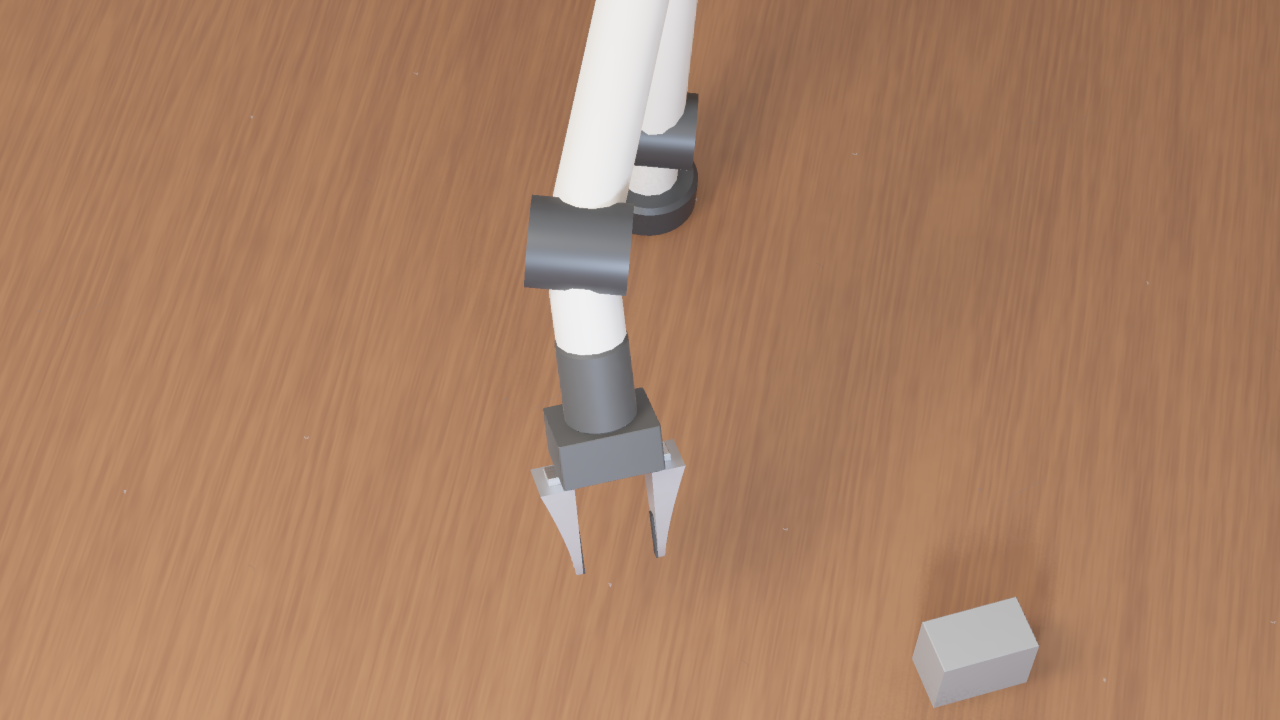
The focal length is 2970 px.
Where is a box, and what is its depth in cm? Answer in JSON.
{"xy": [975, 652], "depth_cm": 213.3}
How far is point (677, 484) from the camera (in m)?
2.044
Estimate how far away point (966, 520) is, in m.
2.262
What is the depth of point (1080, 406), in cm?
232.8
